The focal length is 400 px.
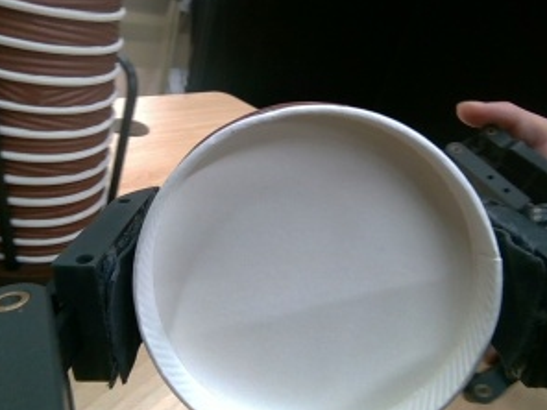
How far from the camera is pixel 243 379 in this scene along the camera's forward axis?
8.9cm

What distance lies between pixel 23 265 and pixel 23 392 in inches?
8.51

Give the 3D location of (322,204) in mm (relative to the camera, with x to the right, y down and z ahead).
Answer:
(11, 0, 88)

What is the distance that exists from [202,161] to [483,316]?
0.217ft

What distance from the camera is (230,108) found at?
614mm

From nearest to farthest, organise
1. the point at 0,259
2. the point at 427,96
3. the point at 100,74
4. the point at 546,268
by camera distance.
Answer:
the point at 546,268
the point at 100,74
the point at 0,259
the point at 427,96

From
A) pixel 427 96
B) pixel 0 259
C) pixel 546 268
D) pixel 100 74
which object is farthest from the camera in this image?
pixel 427 96

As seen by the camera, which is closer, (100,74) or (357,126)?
(357,126)

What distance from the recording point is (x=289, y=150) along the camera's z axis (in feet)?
0.282

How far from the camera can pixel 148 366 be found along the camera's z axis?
21.3 cm

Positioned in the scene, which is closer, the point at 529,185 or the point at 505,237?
the point at 505,237

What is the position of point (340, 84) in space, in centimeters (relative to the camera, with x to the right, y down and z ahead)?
(21.5, -38.8, 129.1)

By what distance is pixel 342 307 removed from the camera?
90mm

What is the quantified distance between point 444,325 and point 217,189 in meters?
0.057

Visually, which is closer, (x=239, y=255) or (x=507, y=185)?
(x=239, y=255)

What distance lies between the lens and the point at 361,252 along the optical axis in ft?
0.292

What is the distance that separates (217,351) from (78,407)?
0.140 metres

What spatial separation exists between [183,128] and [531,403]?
433 millimetres

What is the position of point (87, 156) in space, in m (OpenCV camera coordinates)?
(-0.104, -0.028, 0.220)

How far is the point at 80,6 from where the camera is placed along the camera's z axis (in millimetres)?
181

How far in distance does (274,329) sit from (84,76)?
171mm

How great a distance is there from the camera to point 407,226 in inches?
3.47

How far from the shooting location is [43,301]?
6.7 cm
